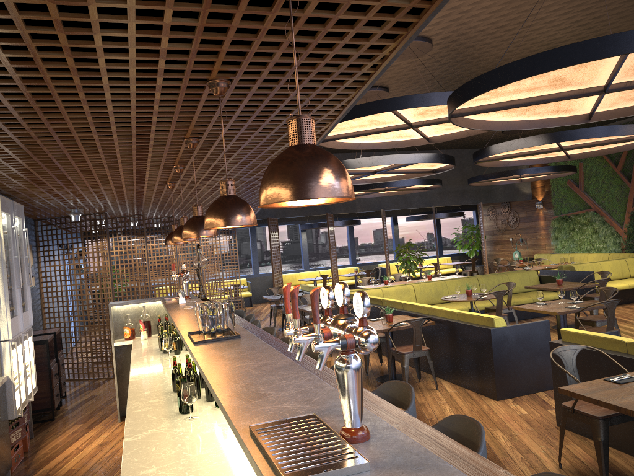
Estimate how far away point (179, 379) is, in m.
3.669
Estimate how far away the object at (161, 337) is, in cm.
567.9
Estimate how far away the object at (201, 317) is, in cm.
351.1
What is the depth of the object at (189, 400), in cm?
328.3
